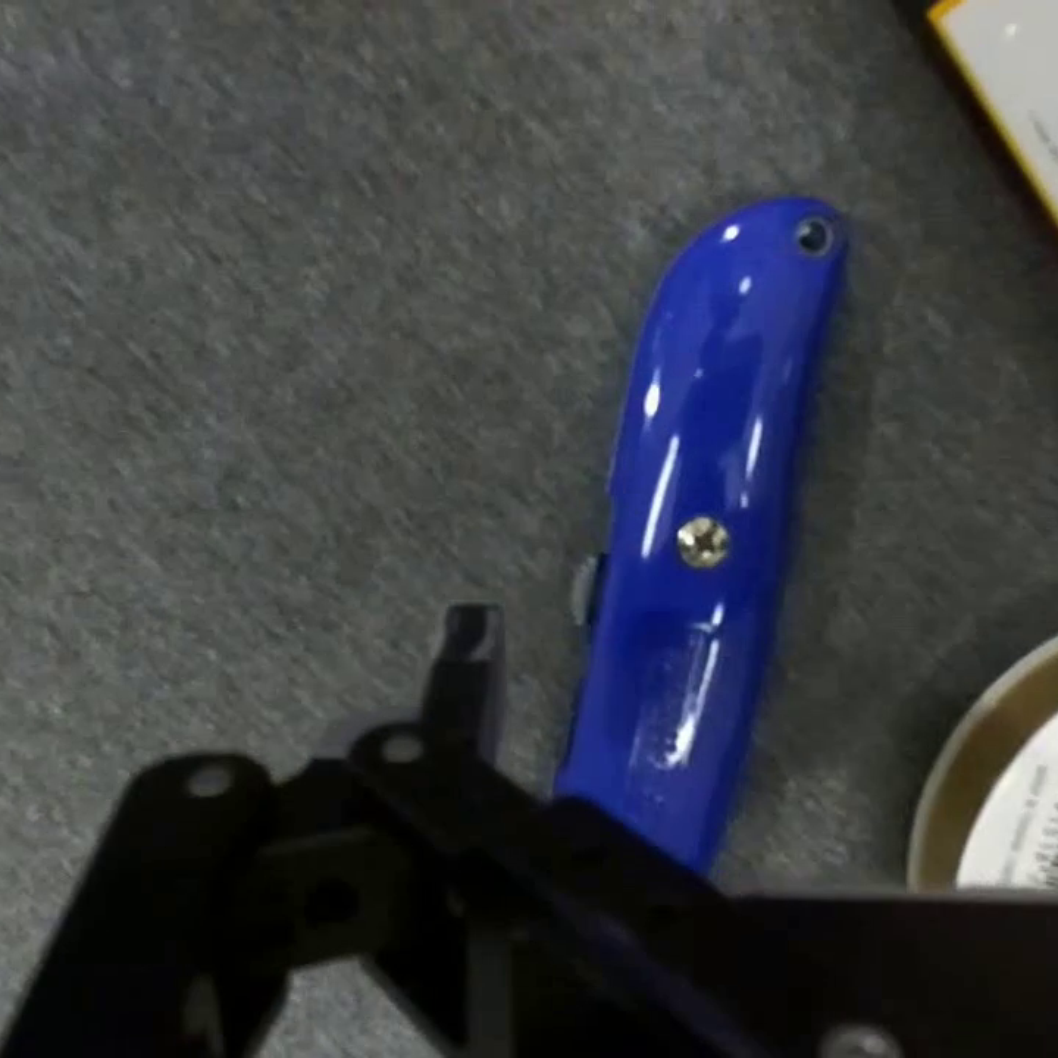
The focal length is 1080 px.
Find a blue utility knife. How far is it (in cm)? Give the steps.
Pixel: (701, 441)
Edges: (610, 509), (789, 543)
Apparent span = √((789 − 610)² + (543 − 509)²) = 182 px
Real span ≈ 3.1 cm
Depth = focal length × real span ÷ apparent span = 1080 × 3.1 ÷ 182 = 18.4 cm
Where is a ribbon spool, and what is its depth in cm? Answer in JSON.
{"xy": [1020, 726], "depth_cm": 18.6}
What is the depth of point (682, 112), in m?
0.18
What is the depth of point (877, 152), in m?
0.18
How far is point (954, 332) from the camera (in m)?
0.19
